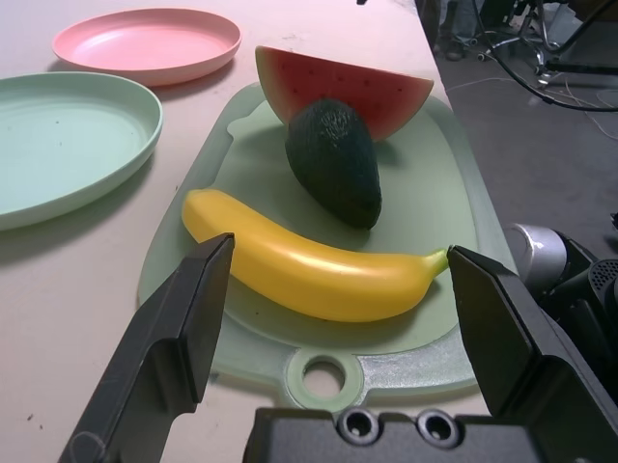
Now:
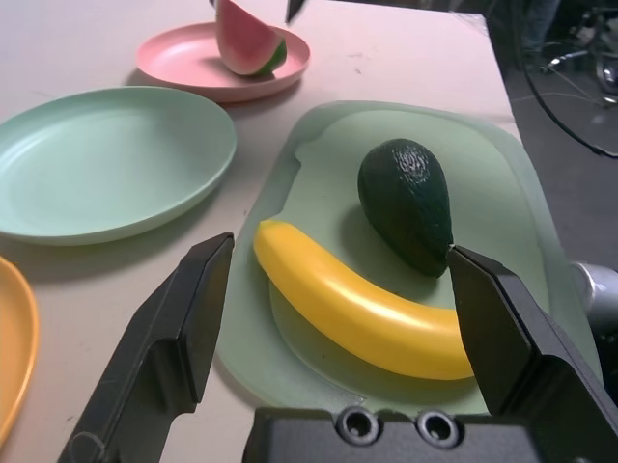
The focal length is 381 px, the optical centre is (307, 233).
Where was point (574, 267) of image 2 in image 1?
[514, 230]
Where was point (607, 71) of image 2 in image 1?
[539, 56]
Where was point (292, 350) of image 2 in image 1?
[224, 310]
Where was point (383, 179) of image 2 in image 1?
[308, 137]
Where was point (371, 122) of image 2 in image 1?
hidden
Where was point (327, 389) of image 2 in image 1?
[261, 342]
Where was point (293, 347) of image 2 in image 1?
[225, 307]
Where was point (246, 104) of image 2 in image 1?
[177, 87]
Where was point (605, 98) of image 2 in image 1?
[539, 81]
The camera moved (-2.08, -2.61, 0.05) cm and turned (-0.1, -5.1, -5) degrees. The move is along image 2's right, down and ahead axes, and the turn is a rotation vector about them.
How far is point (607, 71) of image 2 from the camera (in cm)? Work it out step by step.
In image 1: (539, 56)
Lens distortion: small
Without the rotation = (539, 56) rotated by (0.1, 5.1, 5) degrees = (604, 68)
Disparity in x = 604 - 607 = -3 px, too small to triangulate
Depth by eye ≈ 216.6 cm
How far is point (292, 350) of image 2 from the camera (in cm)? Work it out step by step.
In image 1: (224, 310)
Lens distortion: small
Without the rotation = (224, 310) rotated by (0.1, 5.1, 5) degrees = (253, 302)
Disparity in y = 302 - 350 = -48 px
Pixels from centre = 302 - 233 = 69 px
Depth = (focal length * move down - pixels from centre * move ahead) / disparity = (381 * (-2.61) - 69 * 0.05) / (-48) = (-994.41 - 3.45) / (-48) = -997.86 / (-48) = 20.8 cm
